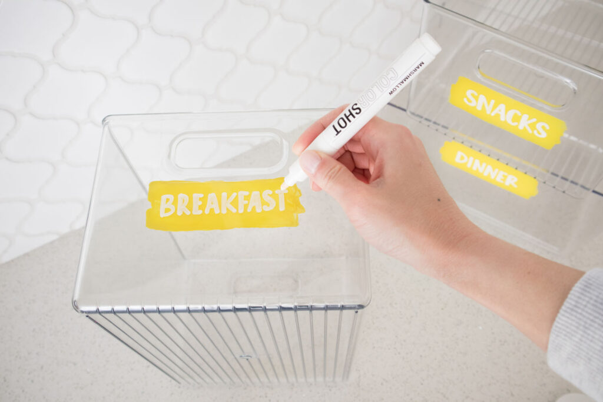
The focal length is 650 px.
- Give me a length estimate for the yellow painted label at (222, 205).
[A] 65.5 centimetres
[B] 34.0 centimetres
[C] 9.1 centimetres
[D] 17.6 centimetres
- [C]
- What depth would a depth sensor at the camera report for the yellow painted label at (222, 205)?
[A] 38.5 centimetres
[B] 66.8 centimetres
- [A]
